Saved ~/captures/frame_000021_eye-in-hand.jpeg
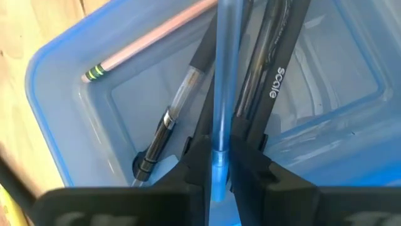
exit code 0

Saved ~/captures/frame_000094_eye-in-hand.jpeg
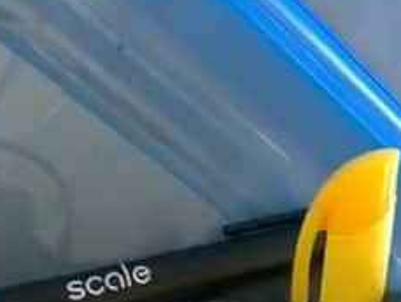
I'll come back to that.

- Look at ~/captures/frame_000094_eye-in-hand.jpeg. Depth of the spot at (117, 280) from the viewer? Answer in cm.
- ~12.3 cm.
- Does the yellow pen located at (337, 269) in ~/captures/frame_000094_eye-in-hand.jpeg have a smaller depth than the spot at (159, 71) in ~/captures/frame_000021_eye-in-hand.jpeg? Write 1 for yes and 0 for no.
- 1
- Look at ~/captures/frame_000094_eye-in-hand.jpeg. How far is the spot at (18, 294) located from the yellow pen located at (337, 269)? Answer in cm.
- ~6.4 cm.
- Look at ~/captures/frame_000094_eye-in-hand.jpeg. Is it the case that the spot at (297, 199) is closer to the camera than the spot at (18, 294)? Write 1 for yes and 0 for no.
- 0
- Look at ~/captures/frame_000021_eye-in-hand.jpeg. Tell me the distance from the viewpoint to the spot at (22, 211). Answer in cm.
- ~17.4 cm.
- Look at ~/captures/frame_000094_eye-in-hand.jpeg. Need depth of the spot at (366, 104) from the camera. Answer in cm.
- ~16.3 cm.
